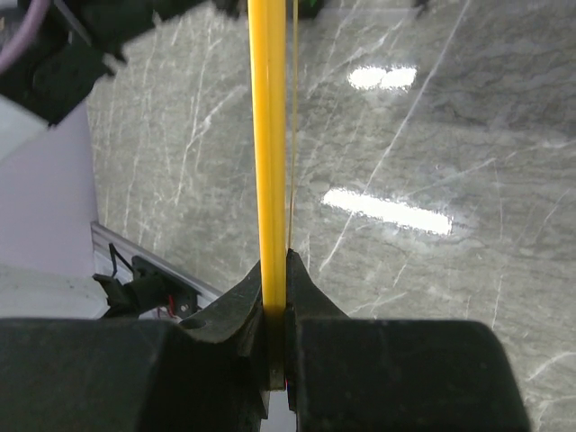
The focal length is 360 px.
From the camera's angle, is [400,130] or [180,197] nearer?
[400,130]

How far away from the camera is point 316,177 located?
1.334ft

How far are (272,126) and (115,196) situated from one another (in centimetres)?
75.3

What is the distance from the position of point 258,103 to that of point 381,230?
0.320 meters

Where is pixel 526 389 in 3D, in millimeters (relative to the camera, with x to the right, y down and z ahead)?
(207, 156, 313)

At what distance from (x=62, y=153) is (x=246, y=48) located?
1.745ft

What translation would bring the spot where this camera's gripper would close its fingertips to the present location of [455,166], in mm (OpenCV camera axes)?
(147, -61, 162)

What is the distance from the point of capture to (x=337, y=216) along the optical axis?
400mm

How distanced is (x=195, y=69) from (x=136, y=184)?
0.273m

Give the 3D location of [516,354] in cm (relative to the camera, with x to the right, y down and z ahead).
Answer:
(19.7, 12.5, 31.2)

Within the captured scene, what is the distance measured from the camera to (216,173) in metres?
0.513

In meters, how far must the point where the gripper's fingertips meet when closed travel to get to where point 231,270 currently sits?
0.405

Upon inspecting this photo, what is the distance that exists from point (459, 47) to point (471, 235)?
161mm

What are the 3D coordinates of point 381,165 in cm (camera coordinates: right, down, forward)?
(8.6, -4.9, 35.5)

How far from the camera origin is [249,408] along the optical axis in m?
0.071

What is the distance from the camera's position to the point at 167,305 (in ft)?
2.156

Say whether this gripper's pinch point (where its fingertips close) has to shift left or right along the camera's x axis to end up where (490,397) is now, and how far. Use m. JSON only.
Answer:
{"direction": "right", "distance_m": 0.022}

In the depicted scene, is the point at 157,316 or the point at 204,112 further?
the point at 157,316

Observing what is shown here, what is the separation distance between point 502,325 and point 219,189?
0.384 m

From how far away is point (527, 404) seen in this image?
1.032 feet

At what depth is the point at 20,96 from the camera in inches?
10.35

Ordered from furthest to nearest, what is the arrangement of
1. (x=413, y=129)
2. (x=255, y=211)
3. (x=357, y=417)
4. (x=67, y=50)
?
(x=255, y=211)
(x=413, y=129)
(x=67, y=50)
(x=357, y=417)

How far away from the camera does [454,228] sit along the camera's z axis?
324 mm

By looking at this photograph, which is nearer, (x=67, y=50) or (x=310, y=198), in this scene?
(x=67, y=50)

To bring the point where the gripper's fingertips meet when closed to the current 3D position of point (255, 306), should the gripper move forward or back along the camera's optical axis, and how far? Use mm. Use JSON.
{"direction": "back", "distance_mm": 61}

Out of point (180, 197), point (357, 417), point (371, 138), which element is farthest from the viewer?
point (180, 197)

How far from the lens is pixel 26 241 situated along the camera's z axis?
0.734 meters
